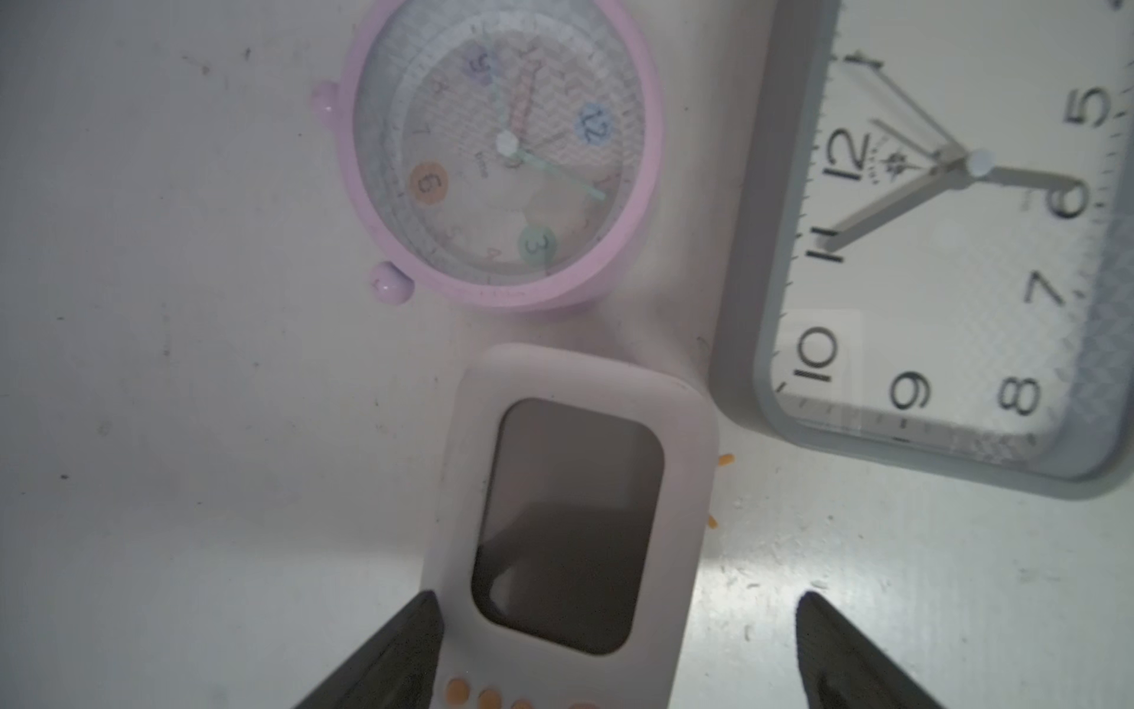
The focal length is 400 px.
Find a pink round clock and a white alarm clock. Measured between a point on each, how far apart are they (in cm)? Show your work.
Pink round clock: at (490, 111), depth ~ 12.5 cm
White alarm clock: at (628, 424), depth ~ 9.1 cm
Gap across the image ~ 9.7 cm
Depth gap = 12.5 - 9.1 = 3.4 cm
Distance = sqrt(gap across the image**2 + depth gap**2) = sqrt(9.7**2 + 3.4**2) = 10.3 cm
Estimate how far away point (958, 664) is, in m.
0.132
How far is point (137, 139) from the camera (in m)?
0.145
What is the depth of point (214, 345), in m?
0.145
